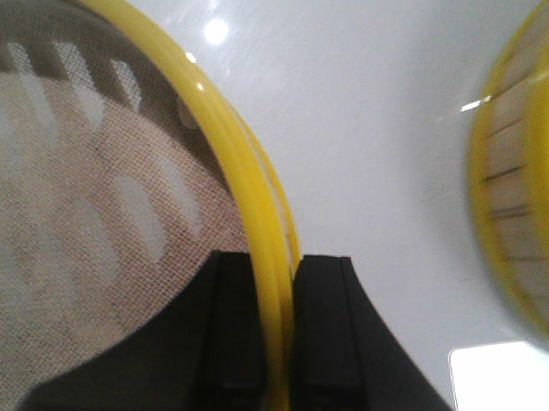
Give the depth of pixel x=486, y=190 relative to the camera.
A) 11.6 cm
B) 20.1 cm
B
How far off is pixel x=249, y=106 from pixel x=205, y=120?
A) 61.8 cm
B) 28.8 cm
C) 13.4 cm
D) 132.8 cm
C
Please verify whether the lens is less than 50 cm from pixel x=518, y=369.
A) No
B) Yes
B
